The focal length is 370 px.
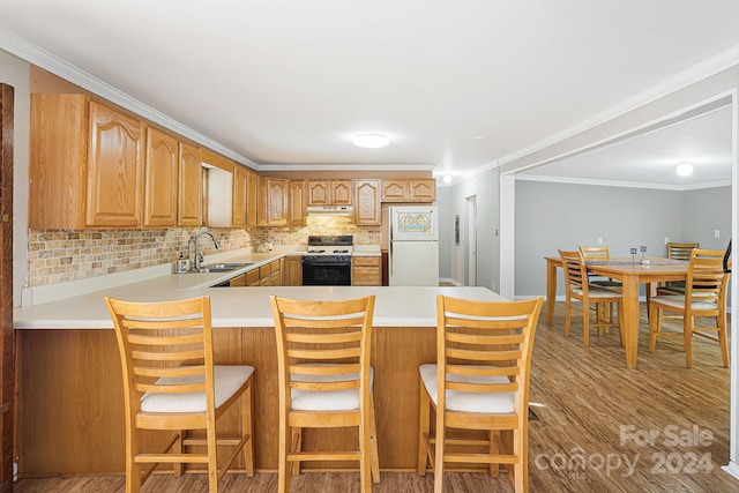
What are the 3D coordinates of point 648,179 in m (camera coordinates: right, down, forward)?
(4.75, -1.14, 6.28)

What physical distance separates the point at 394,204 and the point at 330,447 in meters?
4.12

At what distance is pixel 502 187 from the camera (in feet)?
17.4

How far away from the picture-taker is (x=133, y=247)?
2.95 metres

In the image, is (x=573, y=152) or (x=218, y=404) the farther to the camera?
(x=573, y=152)

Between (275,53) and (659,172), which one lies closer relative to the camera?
(275,53)

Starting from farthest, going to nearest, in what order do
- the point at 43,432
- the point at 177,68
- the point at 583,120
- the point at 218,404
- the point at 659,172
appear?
the point at 659,172
the point at 583,120
the point at 177,68
the point at 43,432
the point at 218,404

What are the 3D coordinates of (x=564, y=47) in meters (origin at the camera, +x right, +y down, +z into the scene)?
(1.06, -1.08, 2.00)

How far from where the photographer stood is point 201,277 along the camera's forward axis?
3.16 meters

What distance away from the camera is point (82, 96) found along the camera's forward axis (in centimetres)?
194

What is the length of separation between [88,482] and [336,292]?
1.63 metres

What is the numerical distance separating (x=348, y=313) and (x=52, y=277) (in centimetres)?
191

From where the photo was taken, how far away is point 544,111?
3104 millimetres

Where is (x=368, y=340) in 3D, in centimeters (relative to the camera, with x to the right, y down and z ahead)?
(0, 39, 153)

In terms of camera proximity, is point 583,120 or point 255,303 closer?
point 255,303

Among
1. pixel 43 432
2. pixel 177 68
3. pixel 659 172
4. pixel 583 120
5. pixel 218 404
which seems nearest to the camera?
pixel 218 404

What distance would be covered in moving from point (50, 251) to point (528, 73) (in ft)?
10.2

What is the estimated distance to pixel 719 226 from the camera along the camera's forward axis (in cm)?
611

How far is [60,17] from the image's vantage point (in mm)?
1739

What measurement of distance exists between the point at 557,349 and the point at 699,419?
1444 mm

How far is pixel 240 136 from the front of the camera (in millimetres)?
3996

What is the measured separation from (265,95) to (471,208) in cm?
509

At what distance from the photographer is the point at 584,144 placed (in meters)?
3.44
